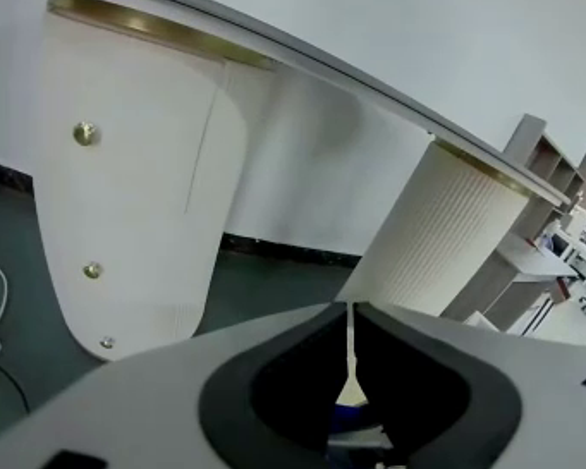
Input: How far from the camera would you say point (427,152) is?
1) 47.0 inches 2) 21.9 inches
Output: 2
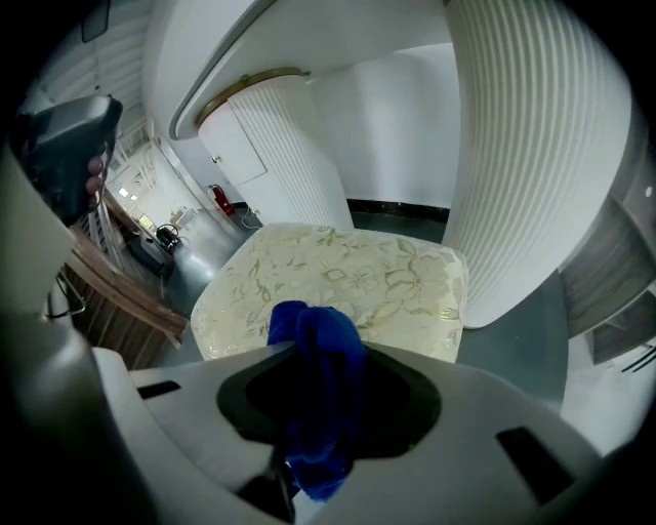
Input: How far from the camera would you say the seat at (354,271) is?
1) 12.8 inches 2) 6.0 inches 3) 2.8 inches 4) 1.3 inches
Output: 2
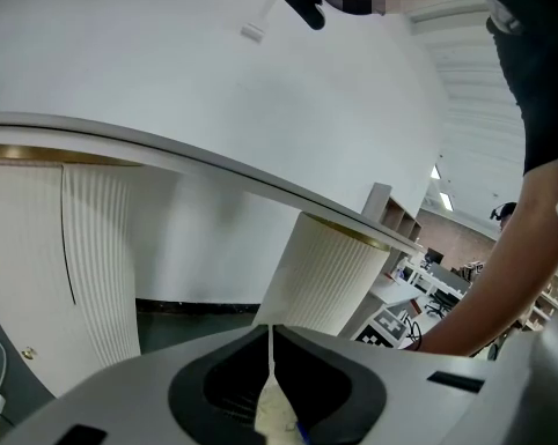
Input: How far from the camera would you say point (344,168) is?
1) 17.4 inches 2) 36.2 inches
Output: 2
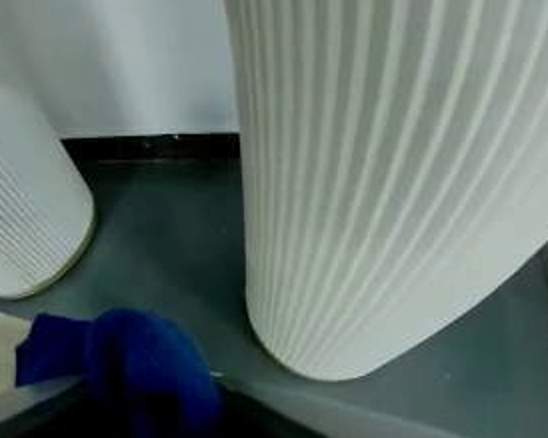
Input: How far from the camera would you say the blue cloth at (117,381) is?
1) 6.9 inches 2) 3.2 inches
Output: 2
